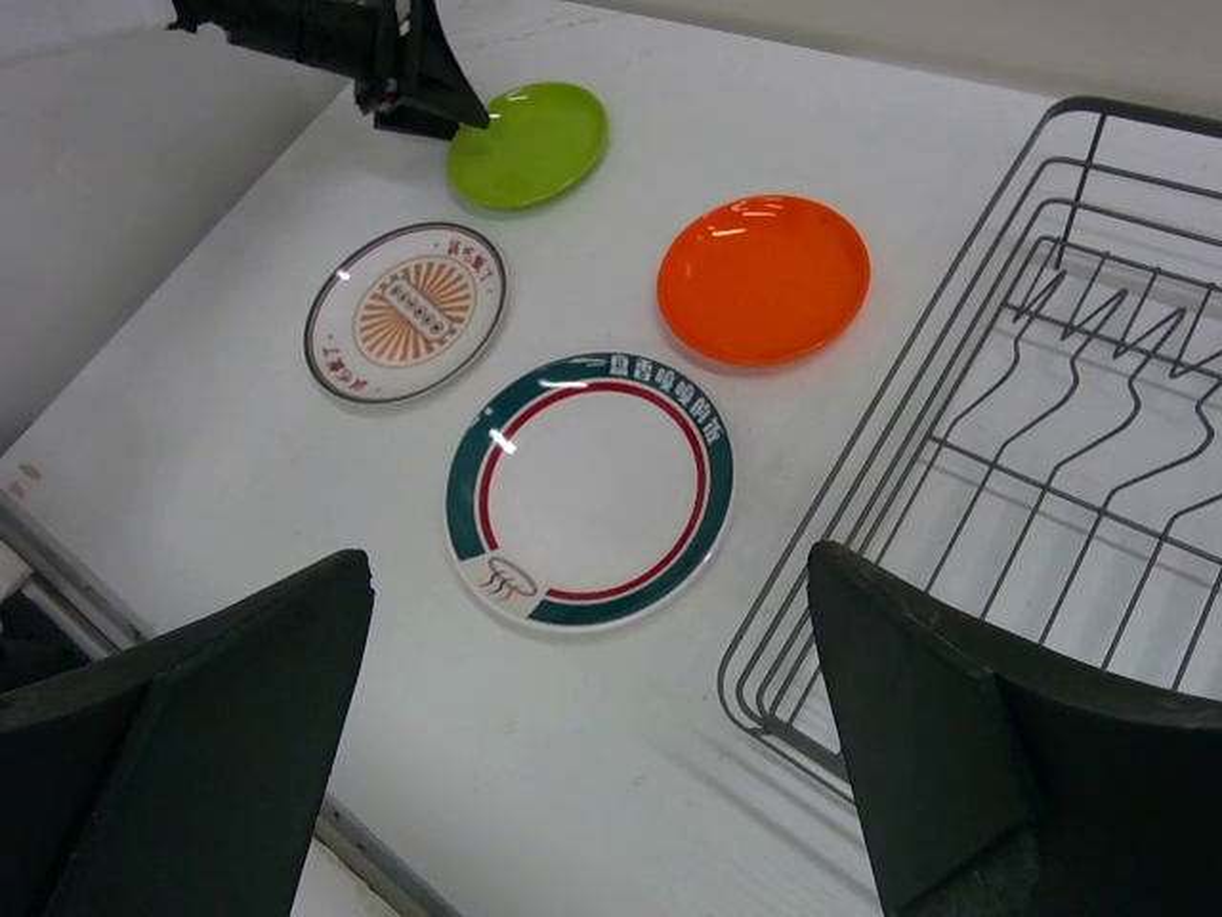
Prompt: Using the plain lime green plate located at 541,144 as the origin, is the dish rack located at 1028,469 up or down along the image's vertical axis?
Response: Down.

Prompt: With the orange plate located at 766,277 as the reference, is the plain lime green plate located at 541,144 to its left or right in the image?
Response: Left.

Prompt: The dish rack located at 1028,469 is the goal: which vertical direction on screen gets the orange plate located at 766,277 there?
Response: Down.

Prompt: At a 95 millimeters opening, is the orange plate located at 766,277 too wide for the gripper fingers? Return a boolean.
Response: True

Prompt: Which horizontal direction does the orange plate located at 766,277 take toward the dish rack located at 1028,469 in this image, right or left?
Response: Right.

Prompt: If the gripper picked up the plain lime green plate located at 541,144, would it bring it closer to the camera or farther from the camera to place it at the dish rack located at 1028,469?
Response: Closer.

